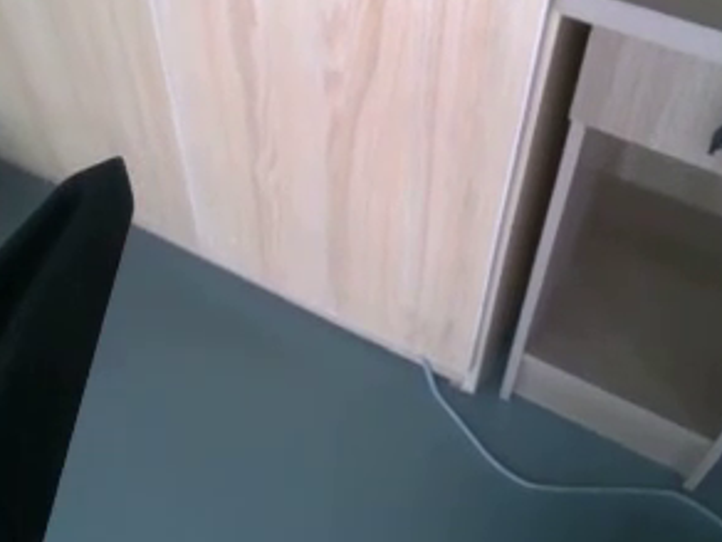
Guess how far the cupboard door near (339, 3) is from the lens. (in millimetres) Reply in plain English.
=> Roughly 747 mm from the viewpoint.
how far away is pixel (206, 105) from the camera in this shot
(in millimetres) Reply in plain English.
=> Close to 955 mm.
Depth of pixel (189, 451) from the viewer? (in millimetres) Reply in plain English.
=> Depth: 1122 mm.
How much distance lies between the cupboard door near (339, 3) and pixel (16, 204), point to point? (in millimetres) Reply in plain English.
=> About 848 mm apart.
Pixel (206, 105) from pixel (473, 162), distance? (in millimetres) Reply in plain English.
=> I get 341 mm.
